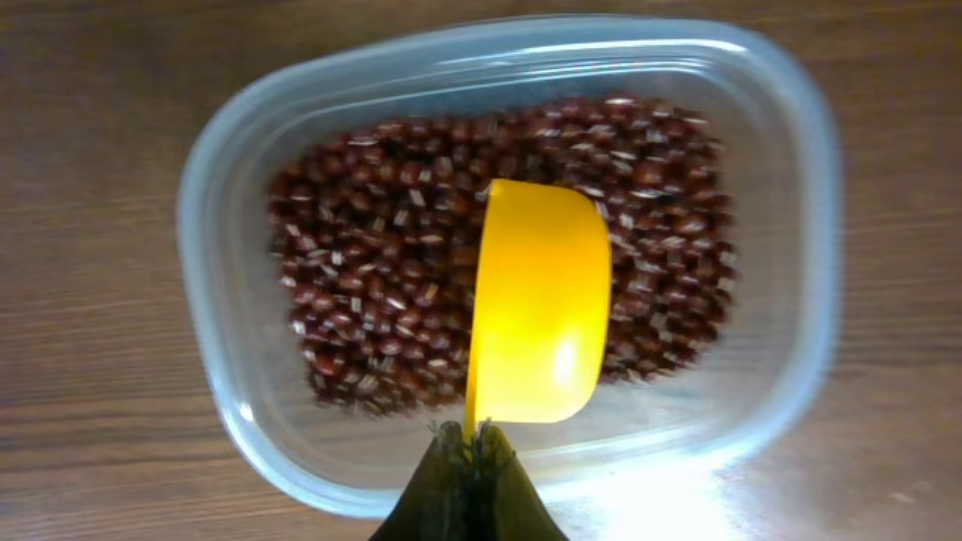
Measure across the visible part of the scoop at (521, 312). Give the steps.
Physical span ≈ 3.0 cm
Endpoints: (475, 308), (606, 320)
Span in pixels = √((606 - 475)² + (320 - 308)²) = 132 px
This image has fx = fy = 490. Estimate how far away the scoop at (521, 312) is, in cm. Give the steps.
Depth = focal length × physical span / span in pixels = 490 × 3.0 / 132 = 11.1 cm
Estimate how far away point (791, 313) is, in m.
0.203
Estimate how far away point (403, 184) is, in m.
0.141
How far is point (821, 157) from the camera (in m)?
0.193
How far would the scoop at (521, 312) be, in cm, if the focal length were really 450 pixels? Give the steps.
Depth = focal length × physical span / span in pixels = 450 × 3.0 / 132 = 10.2 cm
